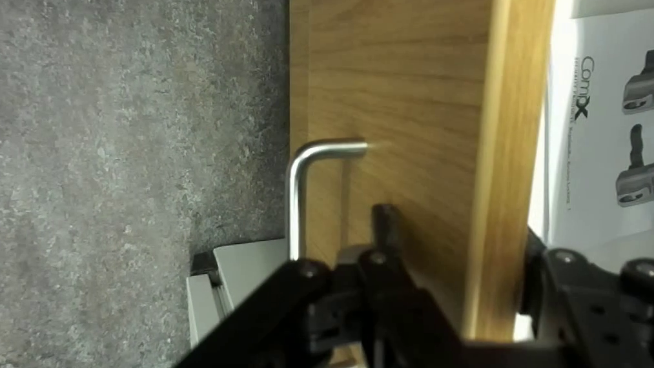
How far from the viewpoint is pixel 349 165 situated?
21.0 centimetres

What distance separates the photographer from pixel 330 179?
0.753ft

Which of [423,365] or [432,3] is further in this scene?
[432,3]

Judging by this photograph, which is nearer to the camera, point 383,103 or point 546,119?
point 383,103

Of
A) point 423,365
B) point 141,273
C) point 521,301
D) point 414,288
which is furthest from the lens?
point 141,273

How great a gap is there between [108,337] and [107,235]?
0.699ft

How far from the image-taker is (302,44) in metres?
0.754

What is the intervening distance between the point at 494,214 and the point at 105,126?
0.874 metres

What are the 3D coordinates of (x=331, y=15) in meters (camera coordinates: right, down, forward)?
(0.002, -0.080, 0.222)

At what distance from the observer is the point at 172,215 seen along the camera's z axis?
0.951 m

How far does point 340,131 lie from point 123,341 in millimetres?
934

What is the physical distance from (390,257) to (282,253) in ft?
2.720

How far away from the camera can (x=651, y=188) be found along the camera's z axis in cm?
31.2

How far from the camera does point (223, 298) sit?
0.800m

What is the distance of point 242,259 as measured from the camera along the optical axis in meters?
0.917

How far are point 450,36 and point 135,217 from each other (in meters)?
0.894

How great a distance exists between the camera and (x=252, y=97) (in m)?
0.941

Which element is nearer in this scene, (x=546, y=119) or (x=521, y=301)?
(x=521, y=301)

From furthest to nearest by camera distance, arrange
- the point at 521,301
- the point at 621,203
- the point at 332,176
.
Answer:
the point at 621,203
the point at 332,176
the point at 521,301

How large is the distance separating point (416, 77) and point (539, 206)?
16.7 cm

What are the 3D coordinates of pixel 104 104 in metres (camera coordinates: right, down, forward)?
(-0.397, -0.143, 0.867)

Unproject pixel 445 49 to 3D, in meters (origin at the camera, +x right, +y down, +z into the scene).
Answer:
(0.036, -0.041, 0.143)

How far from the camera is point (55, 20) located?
814 millimetres
